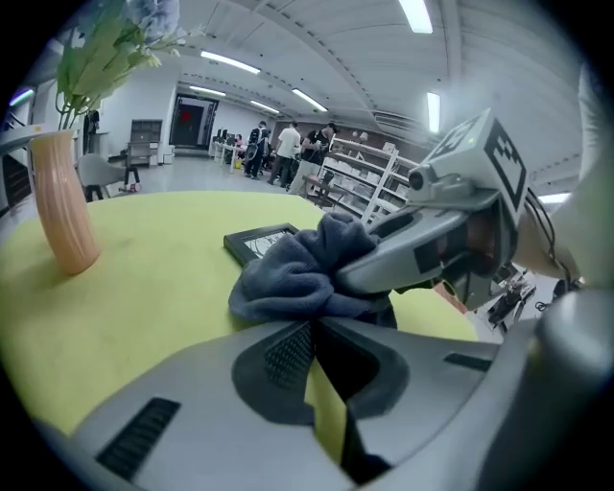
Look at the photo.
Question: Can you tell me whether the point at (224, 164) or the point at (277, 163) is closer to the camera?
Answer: From the camera's viewpoint, the closer of the point at (224, 164) and the point at (277, 163) is the point at (277, 163).

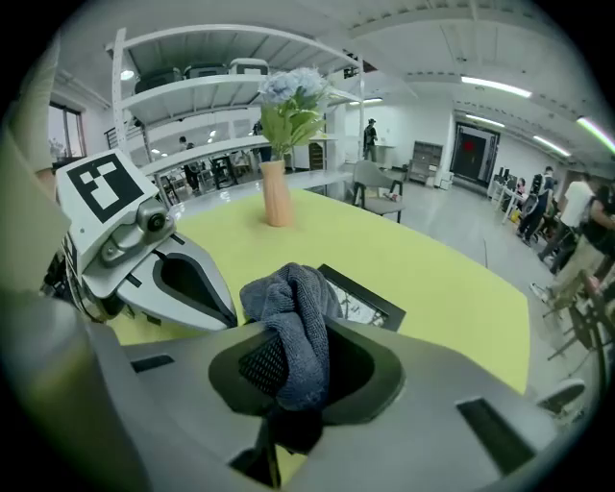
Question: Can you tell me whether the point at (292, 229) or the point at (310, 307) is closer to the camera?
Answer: From the camera's viewpoint, the closer of the point at (292, 229) and the point at (310, 307) is the point at (310, 307).

